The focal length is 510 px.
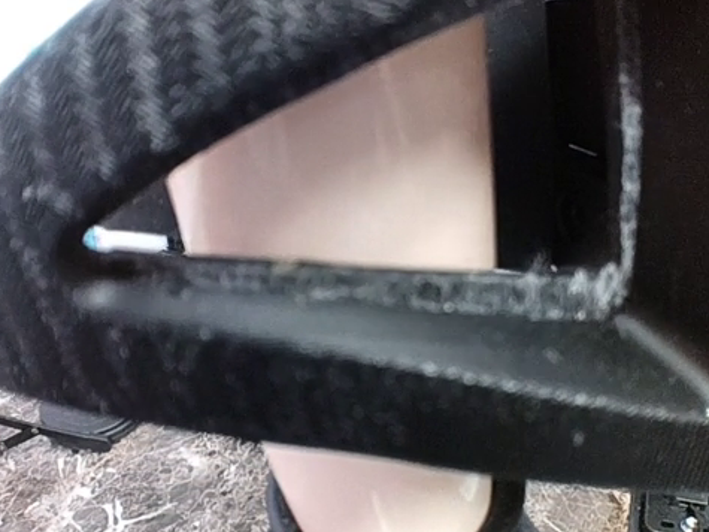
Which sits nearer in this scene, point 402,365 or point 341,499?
point 402,365

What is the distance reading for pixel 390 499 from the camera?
62 mm

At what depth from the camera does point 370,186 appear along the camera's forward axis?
4.4 cm

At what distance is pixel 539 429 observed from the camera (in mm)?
36

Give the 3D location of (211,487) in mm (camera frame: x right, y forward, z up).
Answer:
(-110, 354, -167)

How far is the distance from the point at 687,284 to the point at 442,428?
2.3cm

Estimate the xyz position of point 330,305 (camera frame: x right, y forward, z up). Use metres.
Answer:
(-0.002, 0.039, -0.003)

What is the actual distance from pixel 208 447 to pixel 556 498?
0.912ft

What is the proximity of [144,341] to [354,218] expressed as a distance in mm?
21

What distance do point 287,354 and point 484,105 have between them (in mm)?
30

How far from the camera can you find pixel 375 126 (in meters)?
0.04

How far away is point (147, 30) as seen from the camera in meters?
0.03

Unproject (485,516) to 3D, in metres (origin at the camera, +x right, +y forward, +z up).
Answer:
(0.019, 0.067, -0.036)

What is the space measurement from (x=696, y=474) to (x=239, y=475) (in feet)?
1.25

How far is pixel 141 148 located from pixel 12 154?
0.01m

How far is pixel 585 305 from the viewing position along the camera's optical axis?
3.9 centimetres

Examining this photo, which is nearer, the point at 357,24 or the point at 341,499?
the point at 357,24

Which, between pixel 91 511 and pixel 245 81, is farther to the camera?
pixel 91 511

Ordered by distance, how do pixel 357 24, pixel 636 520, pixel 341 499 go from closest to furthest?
pixel 357 24, pixel 341 499, pixel 636 520

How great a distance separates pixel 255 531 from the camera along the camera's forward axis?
1.044 feet

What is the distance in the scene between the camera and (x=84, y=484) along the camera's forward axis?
0.34 m

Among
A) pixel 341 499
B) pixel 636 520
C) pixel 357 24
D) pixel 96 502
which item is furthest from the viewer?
pixel 96 502

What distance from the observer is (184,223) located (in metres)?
0.05
